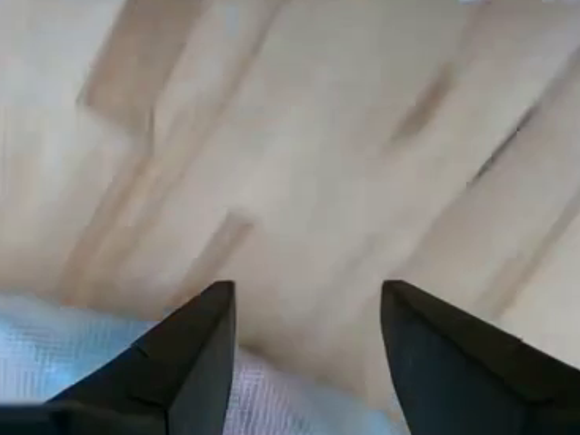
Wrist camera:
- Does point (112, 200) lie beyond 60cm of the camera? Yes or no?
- No.
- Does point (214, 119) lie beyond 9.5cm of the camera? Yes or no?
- Yes.
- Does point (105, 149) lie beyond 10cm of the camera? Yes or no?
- Yes.
